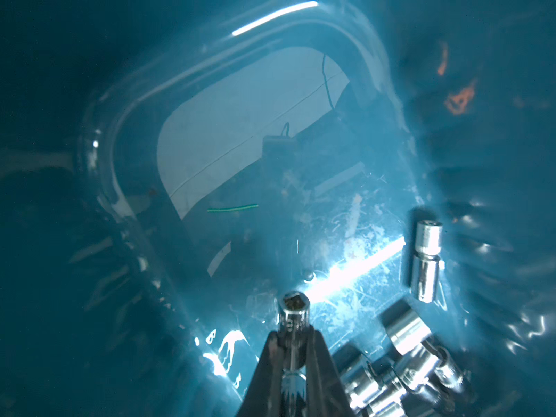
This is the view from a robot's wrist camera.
Which one is closer to the lens, point column 454, row 266 or the small chrome socket at column 294, row 312, in this image? -> The small chrome socket at column 294, row 312
quick q: point column 488, row 72 farther from cam than point column 259, row 103? -> No
I want to know how far point column 330, row 283 is from the small chrome socket at column 294, row 312. No need to be exact. -> About 41mm
What's the camera's distance to point column 140, row 230? No need to be exact. -> About 115mm
depth of point column 330, row 283
No need to be exact. -> About 120mm
If I drew a straight line from point column 233, row 308 to point column 140, row 230, how long would it be? No need to be exact. -> About 57mm
